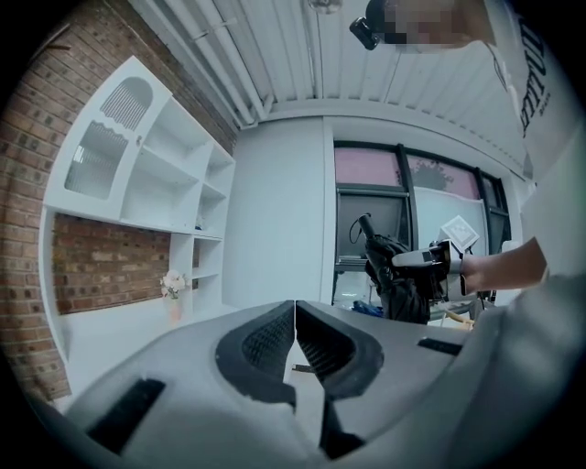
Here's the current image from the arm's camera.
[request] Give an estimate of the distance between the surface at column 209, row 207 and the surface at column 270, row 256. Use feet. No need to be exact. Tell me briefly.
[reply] approx 2 ft
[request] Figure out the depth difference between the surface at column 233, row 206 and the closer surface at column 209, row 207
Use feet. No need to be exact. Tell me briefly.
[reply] 1 ft more distance.
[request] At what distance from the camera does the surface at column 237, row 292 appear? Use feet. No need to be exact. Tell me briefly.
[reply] Around 4 ft.
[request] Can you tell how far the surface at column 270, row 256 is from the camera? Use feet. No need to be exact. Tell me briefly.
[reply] Around 4 ft.
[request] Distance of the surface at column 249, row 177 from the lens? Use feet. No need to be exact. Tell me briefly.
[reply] Roughly 4 ft from the viewpoint.
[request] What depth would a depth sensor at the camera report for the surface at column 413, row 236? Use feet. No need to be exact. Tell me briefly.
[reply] Maybe 4 ft.
